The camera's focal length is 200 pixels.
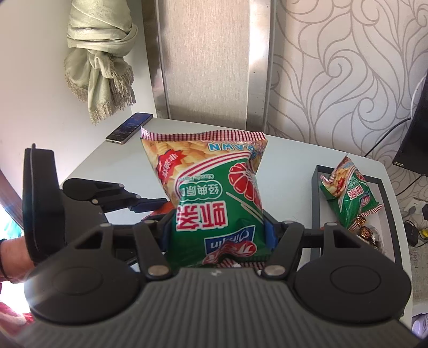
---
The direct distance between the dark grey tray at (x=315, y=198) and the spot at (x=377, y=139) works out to 409 millimetres.
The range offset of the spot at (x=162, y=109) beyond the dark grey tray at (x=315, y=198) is 341 millimetres.
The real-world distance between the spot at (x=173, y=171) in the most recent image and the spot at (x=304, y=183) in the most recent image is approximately 337 millimetres.
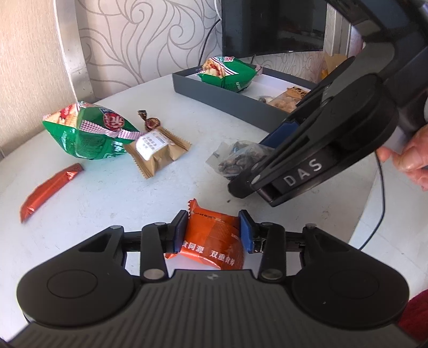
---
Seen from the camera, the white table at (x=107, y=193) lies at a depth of 199 millimetres.
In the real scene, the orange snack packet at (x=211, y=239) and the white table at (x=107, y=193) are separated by 139 millimetres, point to point.
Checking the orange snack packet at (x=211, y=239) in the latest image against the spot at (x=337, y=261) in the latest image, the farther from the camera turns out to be the orange snack packet at (x=211, y=239) in the latest image.
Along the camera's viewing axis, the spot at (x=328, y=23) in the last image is 1075 millimetres out.
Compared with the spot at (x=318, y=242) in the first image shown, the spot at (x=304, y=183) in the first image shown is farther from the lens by 302 millimetres.
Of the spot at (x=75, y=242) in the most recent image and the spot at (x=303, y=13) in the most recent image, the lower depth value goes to the spot at (x=75, y=242) in the most recent image.
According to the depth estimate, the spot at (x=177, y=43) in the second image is 570 millimetres from the camera.
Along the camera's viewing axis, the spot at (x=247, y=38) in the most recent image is 636 millimetres out.
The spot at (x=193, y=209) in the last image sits 144 millimetres from the camera.
